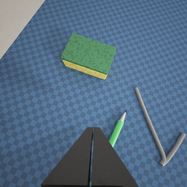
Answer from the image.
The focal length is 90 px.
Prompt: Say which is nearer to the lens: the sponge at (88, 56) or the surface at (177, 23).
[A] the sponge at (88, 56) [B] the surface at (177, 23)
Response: A

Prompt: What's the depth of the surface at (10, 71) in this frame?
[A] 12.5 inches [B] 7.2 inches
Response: B

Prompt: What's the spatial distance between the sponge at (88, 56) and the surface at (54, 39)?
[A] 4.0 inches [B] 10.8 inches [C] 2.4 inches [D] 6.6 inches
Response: A

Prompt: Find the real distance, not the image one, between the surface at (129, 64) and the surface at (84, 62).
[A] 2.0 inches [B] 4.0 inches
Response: B

